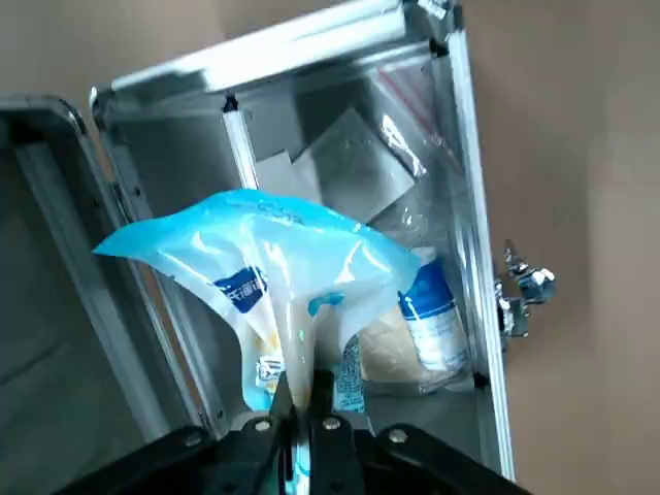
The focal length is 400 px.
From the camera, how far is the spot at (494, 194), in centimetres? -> 25.5 centimetres
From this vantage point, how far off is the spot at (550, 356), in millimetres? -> 286 millimetres
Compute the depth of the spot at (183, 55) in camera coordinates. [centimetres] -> 27.8 centimetres
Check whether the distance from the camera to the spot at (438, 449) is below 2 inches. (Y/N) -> N
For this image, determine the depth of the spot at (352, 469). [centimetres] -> 8.2 centimetres
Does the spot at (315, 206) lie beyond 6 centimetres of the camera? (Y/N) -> Y
